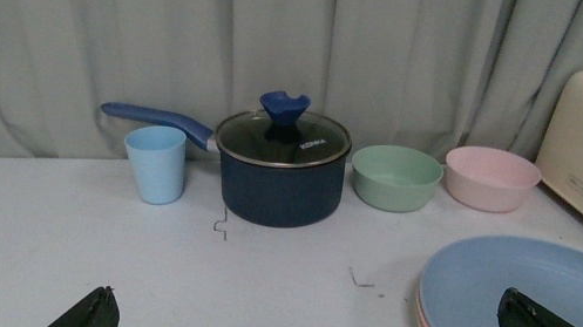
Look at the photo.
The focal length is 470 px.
### How far is the blue plate @ (465, 279) displaced sideways from the gripper fingers (centimeters)?
20.3 right

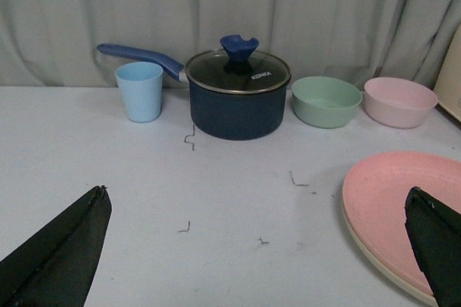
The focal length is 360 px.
### How far is the pink plate @ (379, 181) displaced sideways from the gripper fingers (centimeters)?
20.3 right

